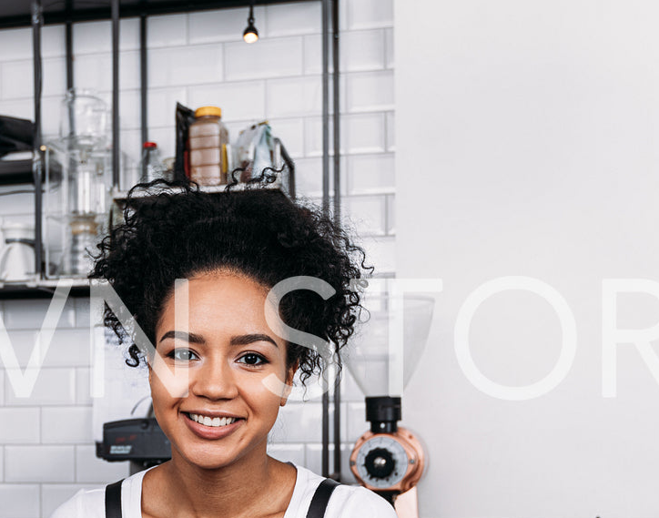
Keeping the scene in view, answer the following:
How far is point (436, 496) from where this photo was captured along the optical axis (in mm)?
2719

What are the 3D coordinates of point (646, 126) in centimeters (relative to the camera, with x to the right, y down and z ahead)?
(86, -36, 279)

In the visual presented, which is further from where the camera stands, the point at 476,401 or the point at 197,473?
the point at 476,401

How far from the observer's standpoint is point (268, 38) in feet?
9.89

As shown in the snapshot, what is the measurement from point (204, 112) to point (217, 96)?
36 centimetres

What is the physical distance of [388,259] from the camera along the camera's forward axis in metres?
2.87

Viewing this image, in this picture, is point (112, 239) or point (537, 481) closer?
point (112, 239)

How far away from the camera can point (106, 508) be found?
1.45m

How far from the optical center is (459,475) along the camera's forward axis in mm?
2721

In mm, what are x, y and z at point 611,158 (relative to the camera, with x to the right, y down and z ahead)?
(772, -270, 2785)

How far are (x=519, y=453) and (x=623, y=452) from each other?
274mm

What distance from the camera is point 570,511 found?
267cm

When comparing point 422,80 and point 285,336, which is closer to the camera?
point 285,336

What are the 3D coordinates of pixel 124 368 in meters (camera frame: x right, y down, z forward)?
(-0.62, 0.33, 2.90)

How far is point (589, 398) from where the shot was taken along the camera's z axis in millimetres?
2705

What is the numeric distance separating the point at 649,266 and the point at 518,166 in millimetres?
450

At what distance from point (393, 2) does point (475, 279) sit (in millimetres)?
855

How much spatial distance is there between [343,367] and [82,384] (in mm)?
844

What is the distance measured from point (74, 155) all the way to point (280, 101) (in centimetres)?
64

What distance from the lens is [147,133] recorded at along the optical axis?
9.89 ft

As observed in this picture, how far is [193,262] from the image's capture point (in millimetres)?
1449
